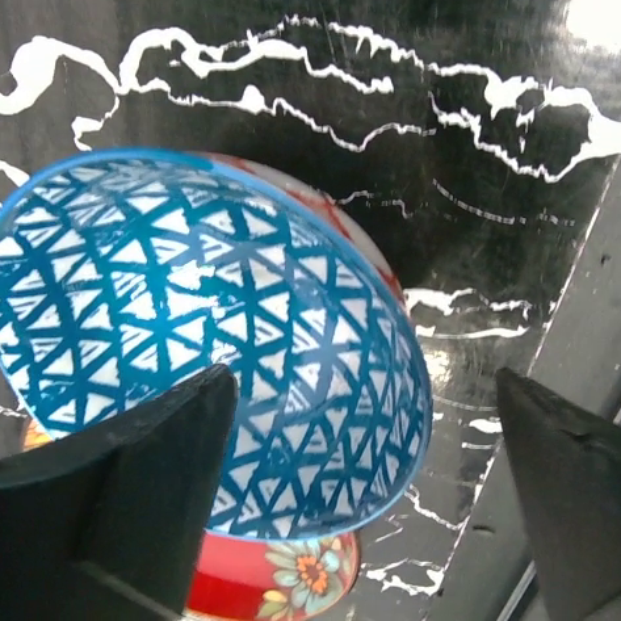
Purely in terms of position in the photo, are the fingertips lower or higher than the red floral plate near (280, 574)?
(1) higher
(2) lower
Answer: 1
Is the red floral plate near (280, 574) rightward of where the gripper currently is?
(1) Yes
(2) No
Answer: 2
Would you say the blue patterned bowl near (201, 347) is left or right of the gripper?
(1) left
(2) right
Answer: 1
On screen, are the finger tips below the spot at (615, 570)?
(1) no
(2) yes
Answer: 1
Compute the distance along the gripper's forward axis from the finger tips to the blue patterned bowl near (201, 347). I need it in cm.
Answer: 2.2 cm
